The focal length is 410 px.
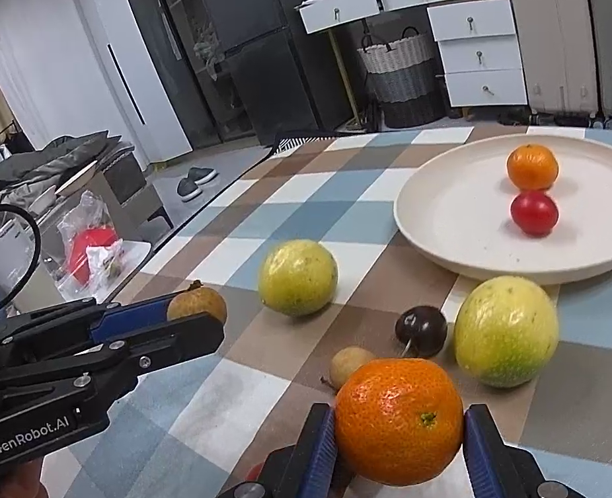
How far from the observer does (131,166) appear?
178.9 centimetres

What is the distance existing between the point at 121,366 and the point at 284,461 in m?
0.090

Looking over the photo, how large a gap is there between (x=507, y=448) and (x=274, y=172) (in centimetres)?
49.5

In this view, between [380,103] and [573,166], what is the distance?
5.706ft

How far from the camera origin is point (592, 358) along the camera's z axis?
0.512 feet

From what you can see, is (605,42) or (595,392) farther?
(605,42)

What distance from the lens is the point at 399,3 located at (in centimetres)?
147.5

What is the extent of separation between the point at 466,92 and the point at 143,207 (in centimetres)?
153.0

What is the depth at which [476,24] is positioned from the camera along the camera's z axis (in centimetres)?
134.3

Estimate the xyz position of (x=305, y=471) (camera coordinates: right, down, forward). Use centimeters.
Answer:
(-0.2, 5.0, 8.2)

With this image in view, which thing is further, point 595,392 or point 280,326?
point 280,326

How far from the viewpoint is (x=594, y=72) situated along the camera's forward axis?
115.0 centimetres

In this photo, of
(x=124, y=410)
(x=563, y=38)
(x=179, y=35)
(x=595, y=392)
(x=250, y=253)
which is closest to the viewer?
(x=595, y=392)

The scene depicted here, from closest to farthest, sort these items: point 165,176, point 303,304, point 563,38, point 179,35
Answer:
point 303,304 < point 563,38 < point 179,35 < point 165,176

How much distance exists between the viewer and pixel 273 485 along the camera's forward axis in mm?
80

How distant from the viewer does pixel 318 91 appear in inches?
81.05

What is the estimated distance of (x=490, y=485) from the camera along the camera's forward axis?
72mm

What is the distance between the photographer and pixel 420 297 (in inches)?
9.53

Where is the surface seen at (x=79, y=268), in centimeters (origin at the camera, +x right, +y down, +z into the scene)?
(-48.6, 1.8, 76.7)

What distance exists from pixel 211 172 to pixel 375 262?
87.96 inches

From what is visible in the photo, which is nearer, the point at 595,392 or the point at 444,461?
the point at 444,461

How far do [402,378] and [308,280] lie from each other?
141 mm

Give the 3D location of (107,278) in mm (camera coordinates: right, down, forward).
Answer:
(-391, 41, 724)
